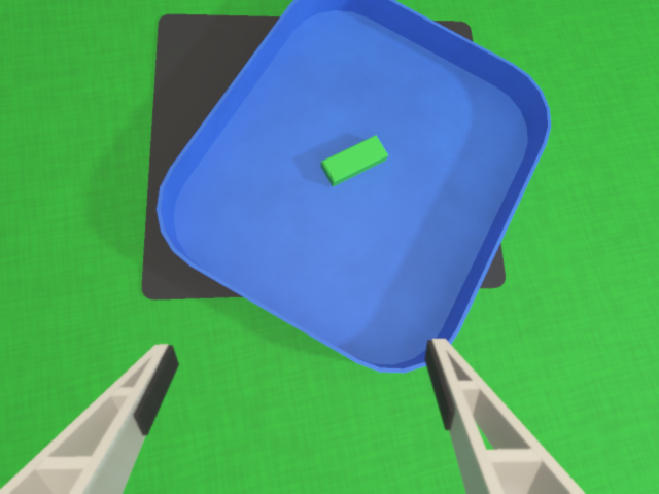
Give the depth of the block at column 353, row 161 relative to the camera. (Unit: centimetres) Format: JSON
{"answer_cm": 31.7}
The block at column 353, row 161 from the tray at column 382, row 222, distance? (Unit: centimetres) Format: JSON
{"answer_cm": 5.9}
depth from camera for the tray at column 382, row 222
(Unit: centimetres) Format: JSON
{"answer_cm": 32.2}
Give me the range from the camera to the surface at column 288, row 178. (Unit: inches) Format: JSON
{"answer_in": 12.8}
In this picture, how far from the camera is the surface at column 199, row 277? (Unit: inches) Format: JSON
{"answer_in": 12.0}
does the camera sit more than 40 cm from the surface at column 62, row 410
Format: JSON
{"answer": false}
